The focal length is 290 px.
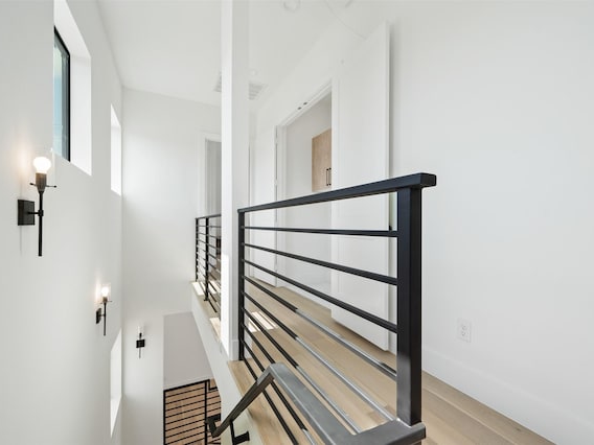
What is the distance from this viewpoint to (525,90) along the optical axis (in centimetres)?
136

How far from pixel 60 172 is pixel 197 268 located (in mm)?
2829

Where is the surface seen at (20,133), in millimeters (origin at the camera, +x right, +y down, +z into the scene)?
(-1191, -385, 1233)

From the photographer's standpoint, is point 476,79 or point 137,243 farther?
point 137,243

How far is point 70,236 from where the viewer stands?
6.42ft

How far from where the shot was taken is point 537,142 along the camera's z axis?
1.31 m

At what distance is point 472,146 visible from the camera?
1.58m

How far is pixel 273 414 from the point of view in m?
1.41

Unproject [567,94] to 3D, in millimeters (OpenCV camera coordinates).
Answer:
(1134, -538, 1222)

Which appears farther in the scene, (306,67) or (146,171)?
(146,171)

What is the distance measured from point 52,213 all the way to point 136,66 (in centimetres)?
263

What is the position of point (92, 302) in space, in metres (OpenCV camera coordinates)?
(-1.80, 0.70, 2.52)

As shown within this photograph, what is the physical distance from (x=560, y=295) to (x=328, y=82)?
243cm

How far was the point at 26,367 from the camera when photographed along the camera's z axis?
1.32m

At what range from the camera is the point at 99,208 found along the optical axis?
9.05 ft

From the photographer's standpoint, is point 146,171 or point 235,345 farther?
point 146,171

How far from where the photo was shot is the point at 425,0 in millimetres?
1834

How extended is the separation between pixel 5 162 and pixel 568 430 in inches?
99.4

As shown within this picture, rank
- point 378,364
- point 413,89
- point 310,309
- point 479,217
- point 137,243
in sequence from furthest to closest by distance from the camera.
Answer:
1. point 137,243
2. point 310,309
3. point 413,89
4. point 479,217
5. point 378,364

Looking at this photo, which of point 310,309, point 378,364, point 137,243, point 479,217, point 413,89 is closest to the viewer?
point 378,364

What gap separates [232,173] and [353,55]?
1.40 metres

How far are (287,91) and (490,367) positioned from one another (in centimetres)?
350

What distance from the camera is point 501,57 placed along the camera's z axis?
4.74ft
